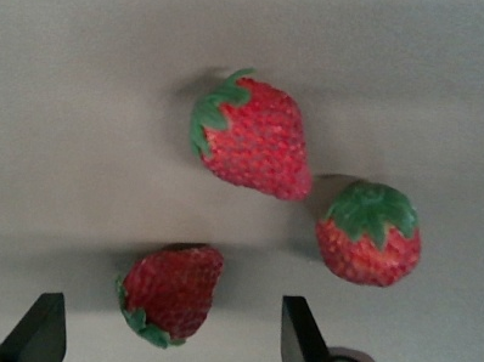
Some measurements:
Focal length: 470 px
(1) What would it take, sideways and vertically, for the arm to point at the strawberry at 246,123? Round it.
Solution: right by 2 cm, up by 7 cm
